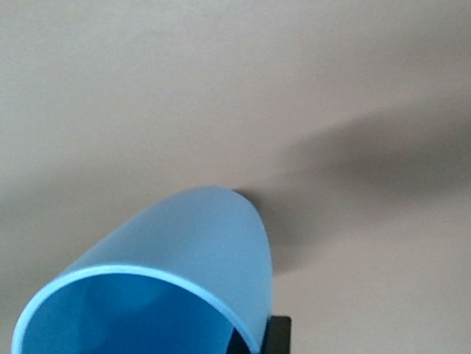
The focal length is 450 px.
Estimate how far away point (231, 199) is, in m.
0.206
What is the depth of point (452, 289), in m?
0.400
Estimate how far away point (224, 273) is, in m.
0.135
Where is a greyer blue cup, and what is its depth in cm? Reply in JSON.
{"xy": [150, 305], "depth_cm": 20.0}
